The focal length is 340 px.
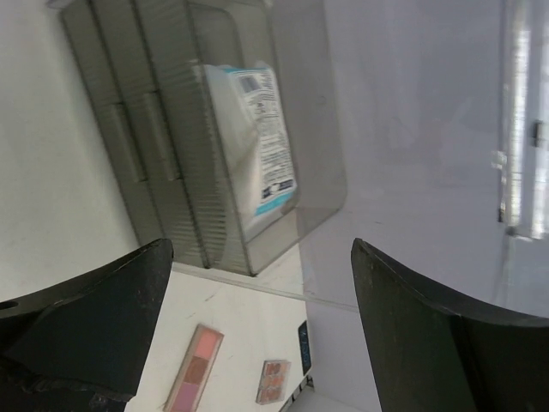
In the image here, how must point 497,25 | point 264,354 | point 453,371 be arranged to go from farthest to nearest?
point 264,354 > point 497,25 > point 453,371

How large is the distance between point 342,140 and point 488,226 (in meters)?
0.164

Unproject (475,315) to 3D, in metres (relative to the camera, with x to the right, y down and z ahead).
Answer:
(0.041, 0.022, 0.069)

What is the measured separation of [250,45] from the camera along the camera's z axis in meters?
0.379

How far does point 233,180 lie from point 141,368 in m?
0.162

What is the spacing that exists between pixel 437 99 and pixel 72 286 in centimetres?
30.2

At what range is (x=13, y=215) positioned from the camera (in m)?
0.269

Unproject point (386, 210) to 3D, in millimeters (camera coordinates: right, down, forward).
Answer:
(117, 0, 352)

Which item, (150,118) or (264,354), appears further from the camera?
(264,354)

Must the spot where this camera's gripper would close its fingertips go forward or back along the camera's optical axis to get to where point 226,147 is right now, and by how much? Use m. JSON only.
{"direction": "forward", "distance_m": 0.108}

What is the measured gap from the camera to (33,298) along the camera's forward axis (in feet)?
0.270

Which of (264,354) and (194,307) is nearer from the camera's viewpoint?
(194,307)

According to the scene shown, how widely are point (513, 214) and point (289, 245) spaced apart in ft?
0.614

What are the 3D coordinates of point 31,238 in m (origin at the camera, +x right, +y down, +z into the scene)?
(-0.205, 0.023, 0.280)

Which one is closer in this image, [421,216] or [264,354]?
[421,216]

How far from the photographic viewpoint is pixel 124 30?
0.783 ft

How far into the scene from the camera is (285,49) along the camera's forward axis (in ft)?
1.237

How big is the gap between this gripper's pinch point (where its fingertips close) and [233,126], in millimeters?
142

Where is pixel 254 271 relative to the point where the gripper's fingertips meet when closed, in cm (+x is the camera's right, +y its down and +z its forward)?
(-1.0, 3.3, 12.7)

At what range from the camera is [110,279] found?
0.096 metres

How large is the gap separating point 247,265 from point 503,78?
0.242 meters

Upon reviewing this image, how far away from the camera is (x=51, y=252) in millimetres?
292

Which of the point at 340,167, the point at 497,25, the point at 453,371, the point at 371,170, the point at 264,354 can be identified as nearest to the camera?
the point at 453,371

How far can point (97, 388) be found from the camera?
0.089 meters

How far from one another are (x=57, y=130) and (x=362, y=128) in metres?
0.289

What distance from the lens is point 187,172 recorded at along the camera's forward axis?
27.3 centimetres

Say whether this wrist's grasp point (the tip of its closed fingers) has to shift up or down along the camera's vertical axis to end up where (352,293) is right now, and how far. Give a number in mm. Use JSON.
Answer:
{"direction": "down", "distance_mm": 45}
